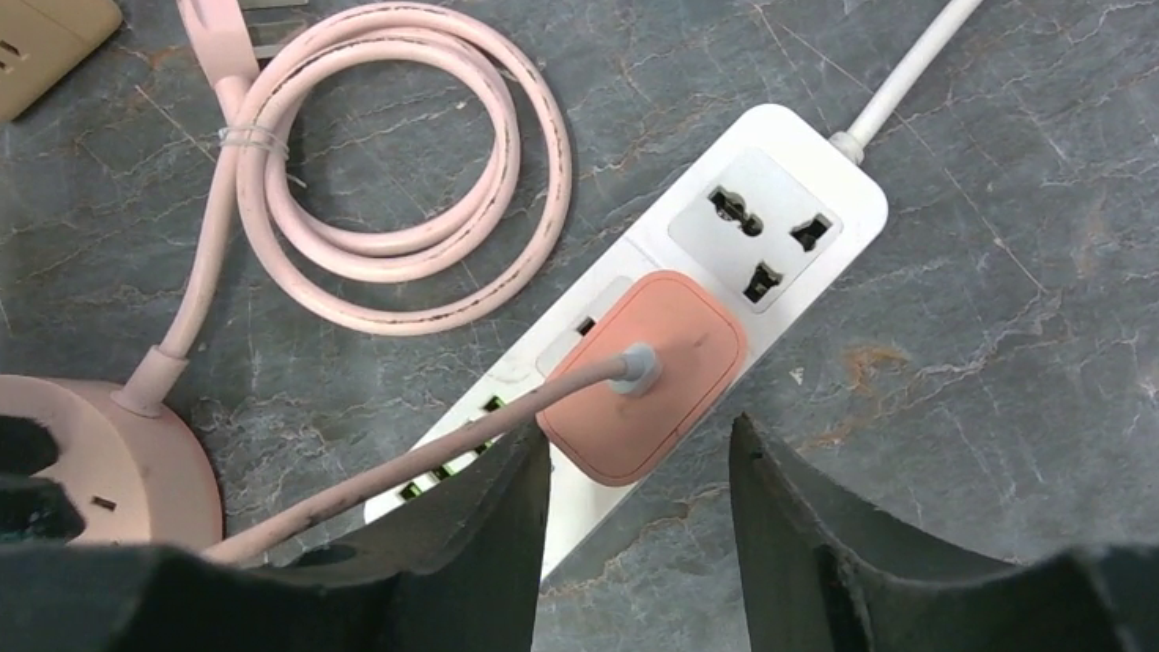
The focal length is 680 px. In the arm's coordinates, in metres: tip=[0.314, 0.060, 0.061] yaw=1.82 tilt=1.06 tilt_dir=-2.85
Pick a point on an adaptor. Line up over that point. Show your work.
Adaptor: at (614, 432)
Spot straight below the gripper: (639, 425)
Offset right in the picture ~ -0.004 m
Offset up in the picture ~ -0.002 m
Picture right, in the arm's axes = (cos(yaw), sin(yaw)) = (cos(1.82), sin(1.82)) = (-0.247, 0.969)
Picture up, in the arm's axes = (-sin(yaw), cos(yaw)) = (-0.969, -0.247)
Move = offset right * picture right + offset up * picture up = -0.004 * (-0.247, 0.969) + (-0.002) * (-0.969, -0.247) = (0.003, -0.003) m
Goal = tip + move = (0.314, 0.060) + (0.003, -0.003) = (0.317, 0.057) m
Length of the move = sqrt(0.003**2 + (-0.003)**2) = 0.004 m
Lined up before the move (within 0.02 m)? 0.004 < 0.02, so yes
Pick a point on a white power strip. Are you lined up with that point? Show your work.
White power strip: at (769, 216)
Spot straight below the gripper: (639, 425)
Offset right in the picture ~ 0.032 m
Offset up in the picture ~ 0.055 m
Picture right, in the arm's axes = (cos(yaw), sin(yaw)) = (cos(1.82), sin(1.82)) = (-0.247, 0.969)
Picture up, in the arm's axes = (-sin(yaw), cos(yaw)) = (-0.969, -0.247)
Move = offset right * picture right + offset up * picture up = 0.032 * (-0.247, 0.969) + 0.055 * (-0.969, -0.247) = (-0.061, 0.017) m
Goal = tip + move = (0.314, 0.060) + (-0.061, 0.017) = (0.253, 0.077) m
Length of the move = sqrt((-0.061)**2 + 0.017**2) = 0.063 m
Lined up (within 0.02 m)? 0.063 >= 0.02, so no
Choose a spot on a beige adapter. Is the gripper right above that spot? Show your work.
Beige adapter: at (49, 11)
Spot straight below the gripper: (639, 425)
Offset right in the picture ~ -0.190 m
Offset up in the picture ~ 0.133 m
Picture right, in the arm's axes = (cos(yaw), sin(yaw)) = (cos(1.82), sin(1.82)) = (-0.247, 0.969)
Picture up, in the arm's axes = (-sin(yaw), cos(yaw)) = (-0.969, -0.247)
Move = offset right * picture right + offset up * picture up = -0.190 * (-0.247, 0.969) + 0.133 * (-0.969, -0.247) = (-0.082, -0.217) m
Goal = tip + move = (0.314, 0.060) + (-0.082, -0.217) = (0.232, -0.157) m
Length of the move = sqrt((-0.082)**2 + (-0.217)**2) = 0.232 m
Lined up (within 0.02 m)? 0.232 >= 0.02, so no
